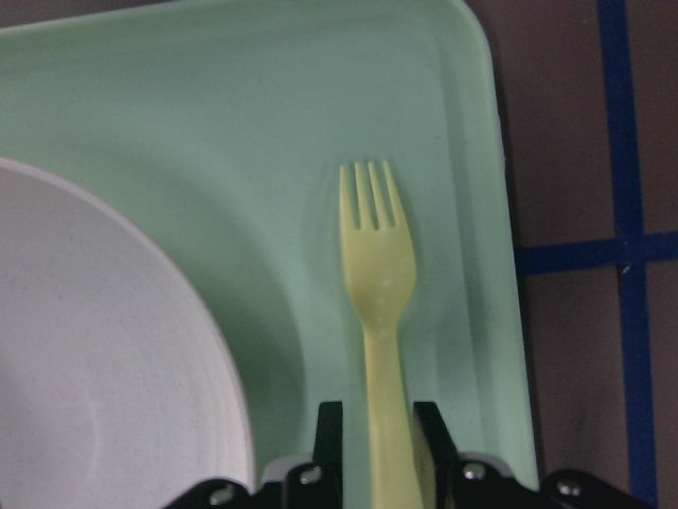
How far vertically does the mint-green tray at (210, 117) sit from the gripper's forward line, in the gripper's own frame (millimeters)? up: 105 mm
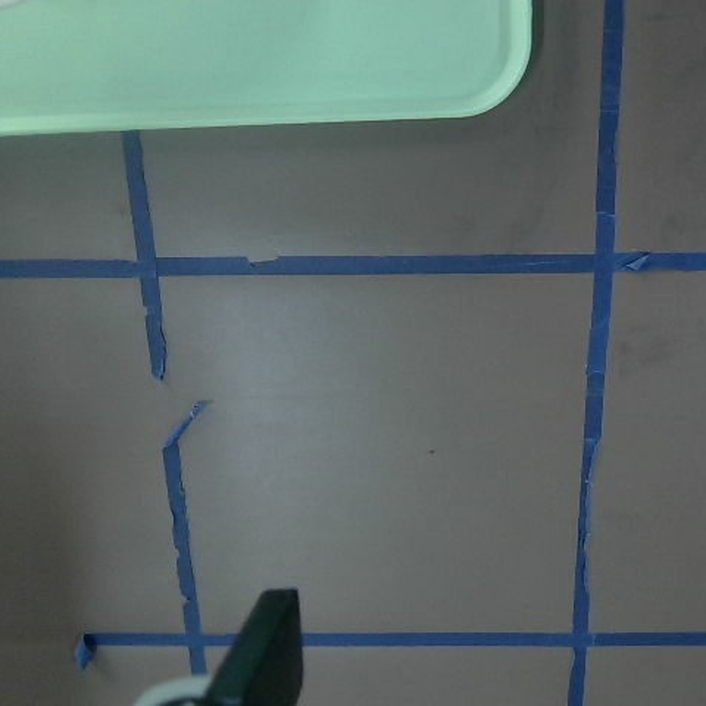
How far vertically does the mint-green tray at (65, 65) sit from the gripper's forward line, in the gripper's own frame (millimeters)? up: 182 mm
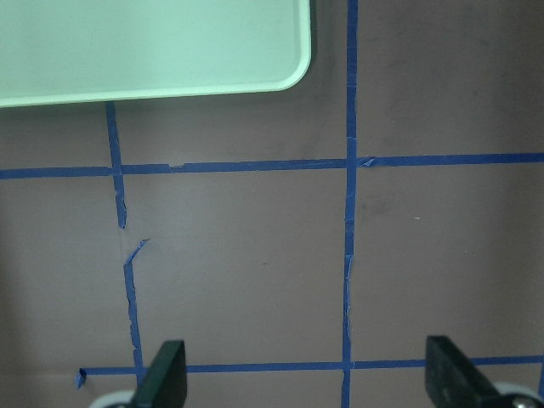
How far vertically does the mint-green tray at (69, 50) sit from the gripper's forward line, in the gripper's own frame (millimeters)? up: 184 mm
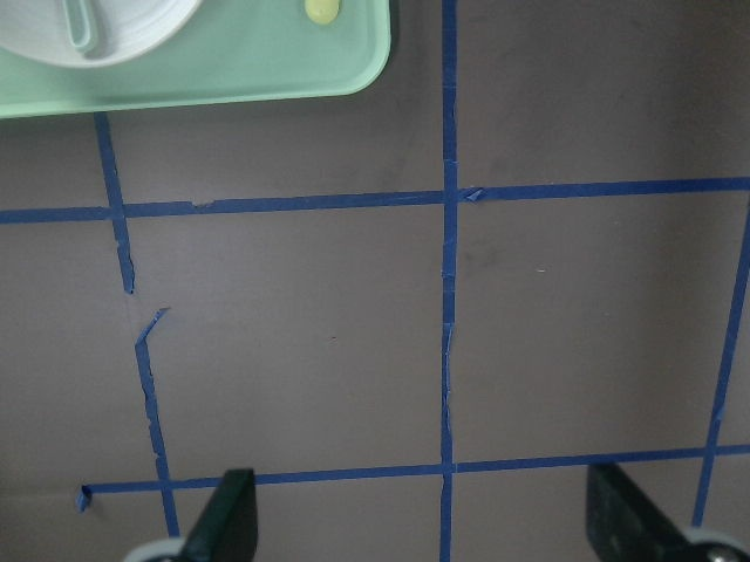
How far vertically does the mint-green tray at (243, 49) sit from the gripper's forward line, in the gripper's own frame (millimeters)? up: 192 mm
